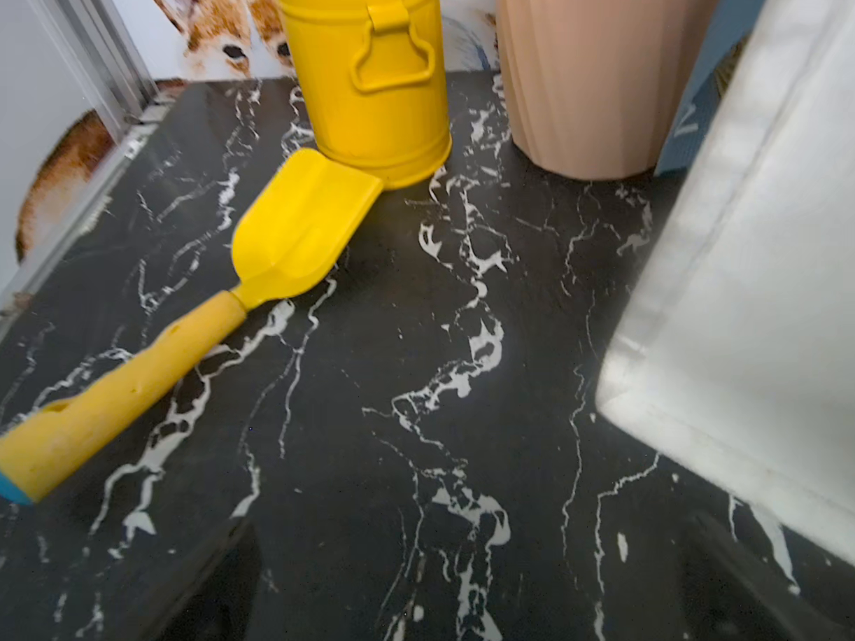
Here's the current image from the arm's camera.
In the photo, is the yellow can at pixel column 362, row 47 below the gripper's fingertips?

No.

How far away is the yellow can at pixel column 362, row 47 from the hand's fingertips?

About 21.4 centimetres.

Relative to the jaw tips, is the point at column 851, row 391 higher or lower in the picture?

Higher.

